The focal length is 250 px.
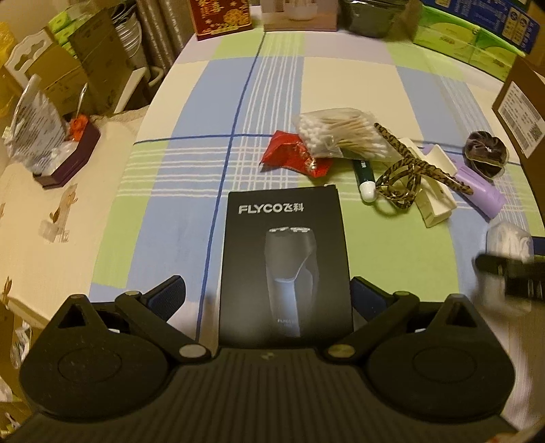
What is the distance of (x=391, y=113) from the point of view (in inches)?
10.24

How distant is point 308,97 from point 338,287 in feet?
0.768

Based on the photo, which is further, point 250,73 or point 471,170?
point 250,73

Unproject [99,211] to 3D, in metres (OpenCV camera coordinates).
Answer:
(-0.445, -0.014, 0.569)

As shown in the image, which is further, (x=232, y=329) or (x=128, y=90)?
(x=128, y=90)

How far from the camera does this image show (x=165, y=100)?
30.3 cm

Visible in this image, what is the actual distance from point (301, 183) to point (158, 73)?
4.896ft

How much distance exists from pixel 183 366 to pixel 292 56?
391 millimetres

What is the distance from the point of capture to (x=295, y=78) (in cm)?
29.9

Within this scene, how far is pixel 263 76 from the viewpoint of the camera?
30.6 centimetres

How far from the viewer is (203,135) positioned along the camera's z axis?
0.872 feet

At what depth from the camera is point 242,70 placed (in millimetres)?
315

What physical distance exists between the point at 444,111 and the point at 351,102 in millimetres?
139

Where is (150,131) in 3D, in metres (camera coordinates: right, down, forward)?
(-0.145, -0.105, 0.279)

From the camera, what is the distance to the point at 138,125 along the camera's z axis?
27.21 inches

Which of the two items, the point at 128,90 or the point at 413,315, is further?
the point at 128,90

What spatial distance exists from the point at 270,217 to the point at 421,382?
13.5 cm

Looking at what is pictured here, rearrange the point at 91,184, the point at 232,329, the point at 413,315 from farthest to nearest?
the point at 91,184 > the point at 232,329 > the point at 413,315

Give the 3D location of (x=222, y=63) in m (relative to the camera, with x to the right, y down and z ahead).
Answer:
(-0.067, -0.231, 0.329)

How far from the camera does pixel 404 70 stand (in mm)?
301

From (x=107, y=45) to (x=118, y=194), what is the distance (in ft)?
3.347

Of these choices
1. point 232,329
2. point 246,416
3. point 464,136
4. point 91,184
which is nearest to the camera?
point 246,416

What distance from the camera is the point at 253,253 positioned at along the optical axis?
0.153m
